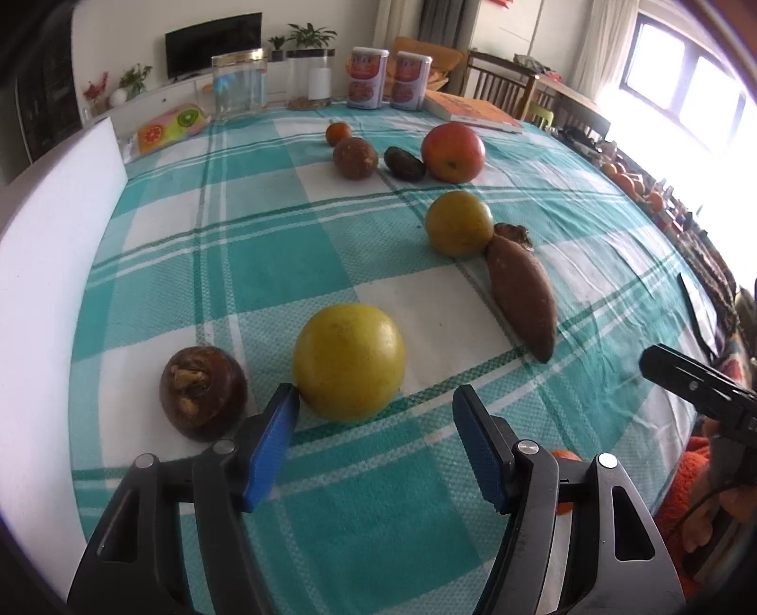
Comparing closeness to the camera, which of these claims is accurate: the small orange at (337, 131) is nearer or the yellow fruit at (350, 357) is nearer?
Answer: The yellow fruit is nearer.
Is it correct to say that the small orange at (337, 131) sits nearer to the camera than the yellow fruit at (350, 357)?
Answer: No.
